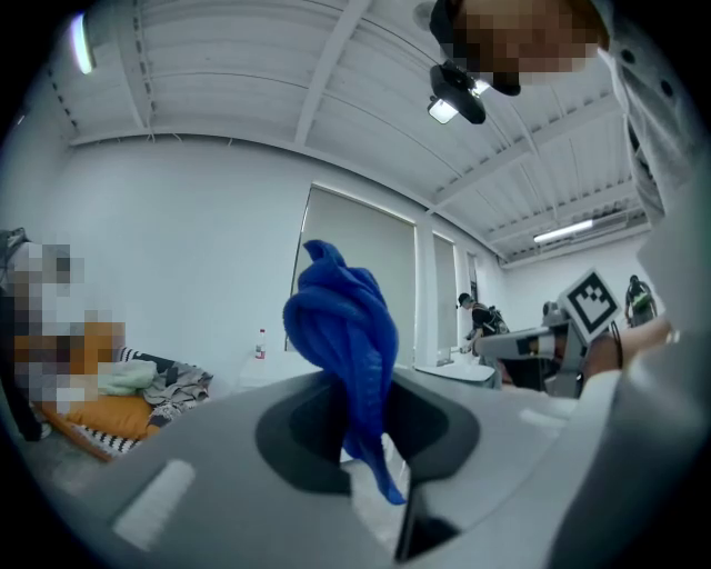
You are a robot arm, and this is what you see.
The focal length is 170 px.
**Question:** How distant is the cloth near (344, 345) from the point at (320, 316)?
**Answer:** Around 0.02 m.

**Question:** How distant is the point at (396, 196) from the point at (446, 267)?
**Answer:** Around 1.39 m.

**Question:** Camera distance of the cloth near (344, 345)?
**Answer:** Around 0.09 m.

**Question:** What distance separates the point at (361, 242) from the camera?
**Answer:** Around 1.87 m.

